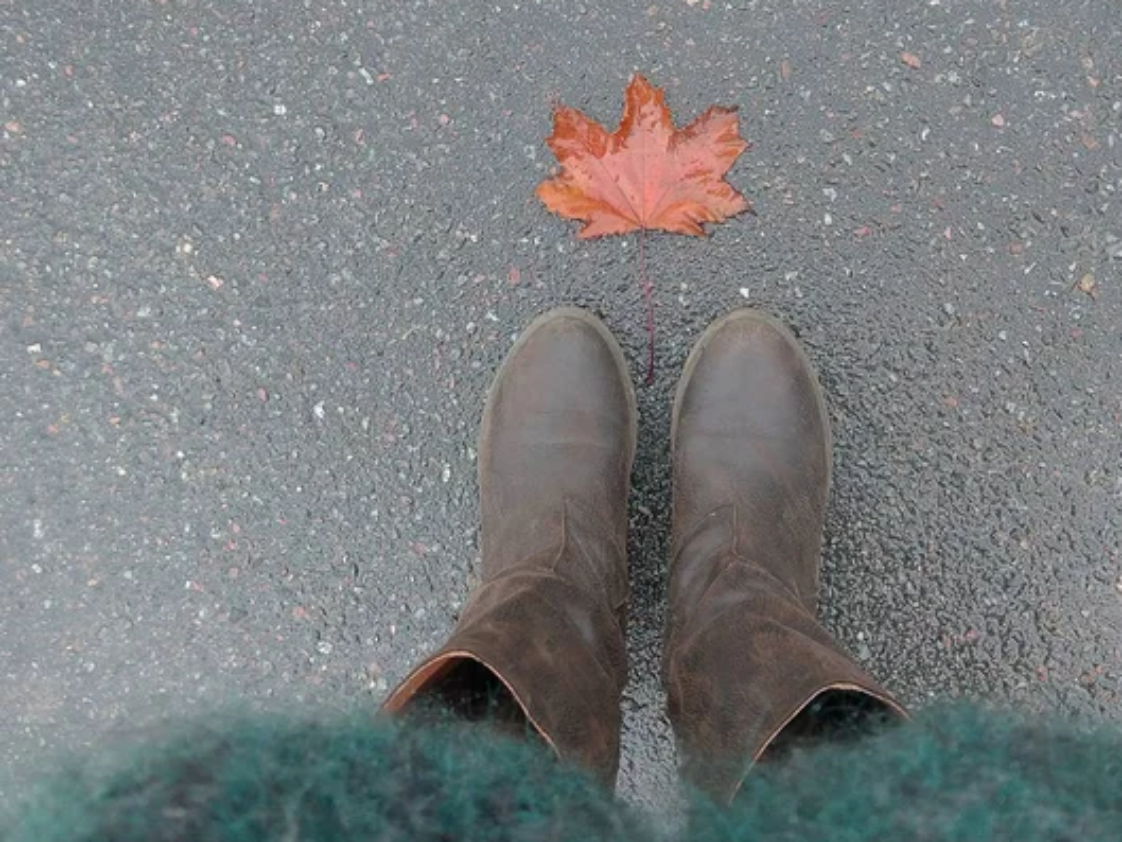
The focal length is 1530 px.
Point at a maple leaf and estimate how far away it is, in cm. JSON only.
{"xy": [643, 174], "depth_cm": 92.7}
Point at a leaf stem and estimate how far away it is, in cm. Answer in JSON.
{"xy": [647, 310], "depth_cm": 94.5}
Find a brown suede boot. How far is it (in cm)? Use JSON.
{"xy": [754, 560], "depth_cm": 90.1}
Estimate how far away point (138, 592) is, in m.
0.944
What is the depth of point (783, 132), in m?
0.933
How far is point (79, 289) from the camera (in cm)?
94.6
